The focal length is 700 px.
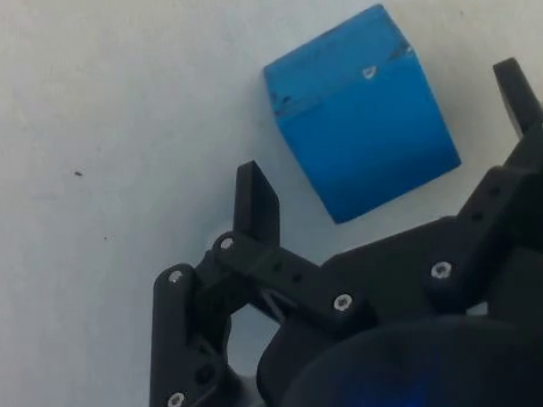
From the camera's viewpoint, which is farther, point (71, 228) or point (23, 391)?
point (23, 391)

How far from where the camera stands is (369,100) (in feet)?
0.755

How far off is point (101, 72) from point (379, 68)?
4.16 inches

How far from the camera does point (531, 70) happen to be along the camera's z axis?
0.938 ft

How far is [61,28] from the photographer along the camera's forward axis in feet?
0.844

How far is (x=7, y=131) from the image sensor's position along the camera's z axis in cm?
27.6

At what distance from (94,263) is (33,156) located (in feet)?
0.185

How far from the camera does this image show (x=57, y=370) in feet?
1.135

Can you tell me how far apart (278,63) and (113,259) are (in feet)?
0.379

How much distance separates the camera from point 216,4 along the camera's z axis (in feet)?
0.847

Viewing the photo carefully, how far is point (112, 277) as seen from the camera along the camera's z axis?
31.9 cm

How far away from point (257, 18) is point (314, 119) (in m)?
0.054

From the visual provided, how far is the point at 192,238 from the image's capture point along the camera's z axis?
0.312 m

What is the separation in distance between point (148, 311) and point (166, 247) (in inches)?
1.49

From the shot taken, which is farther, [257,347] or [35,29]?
[257,347]

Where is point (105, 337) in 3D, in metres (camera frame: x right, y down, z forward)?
(-0.079, 0.064, 0.337)

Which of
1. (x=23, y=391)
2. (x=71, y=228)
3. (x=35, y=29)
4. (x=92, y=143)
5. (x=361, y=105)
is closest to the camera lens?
(x=361, y=105)

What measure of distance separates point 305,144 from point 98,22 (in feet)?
0.288

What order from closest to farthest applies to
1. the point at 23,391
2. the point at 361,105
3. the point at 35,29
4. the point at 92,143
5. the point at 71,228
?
the point at 361,105 < the point at 35,29 < the point at 92,143 < the point at 71,228 < the point at 23,391

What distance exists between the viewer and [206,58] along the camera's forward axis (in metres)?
0.269

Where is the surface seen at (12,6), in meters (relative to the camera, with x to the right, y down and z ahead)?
(-0.089, -0.068, 0.252)

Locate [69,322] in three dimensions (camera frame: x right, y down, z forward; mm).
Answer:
(-94, 55, 330)

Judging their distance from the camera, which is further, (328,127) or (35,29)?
(35,29)
